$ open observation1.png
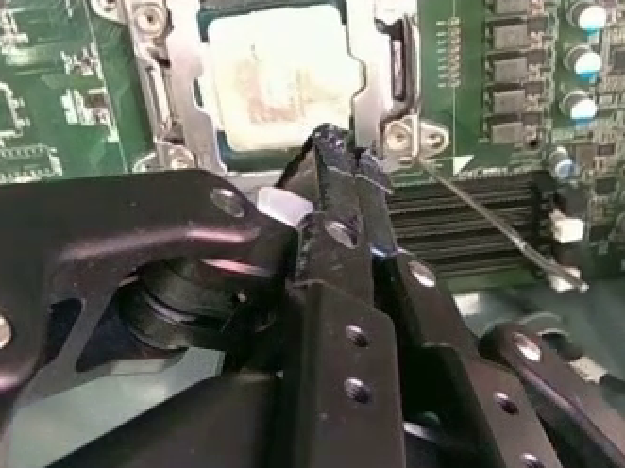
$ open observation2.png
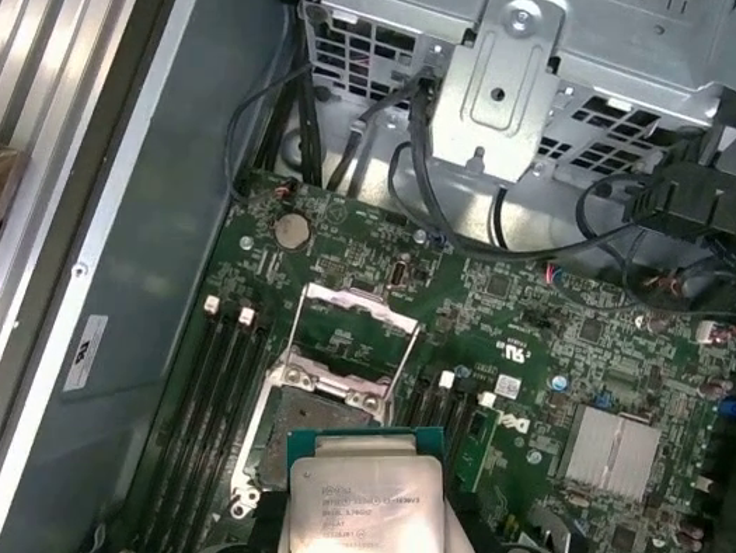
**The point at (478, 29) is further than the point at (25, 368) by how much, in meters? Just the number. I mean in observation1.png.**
0.16

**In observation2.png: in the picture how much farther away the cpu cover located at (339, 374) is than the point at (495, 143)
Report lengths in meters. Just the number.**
0.06

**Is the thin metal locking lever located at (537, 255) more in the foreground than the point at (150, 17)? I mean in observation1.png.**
no

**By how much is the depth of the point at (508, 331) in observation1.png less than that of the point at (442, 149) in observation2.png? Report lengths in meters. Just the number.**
0.13

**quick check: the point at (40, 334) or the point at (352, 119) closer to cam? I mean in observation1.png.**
point at (40, 334)

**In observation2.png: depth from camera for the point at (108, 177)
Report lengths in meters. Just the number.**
0.17

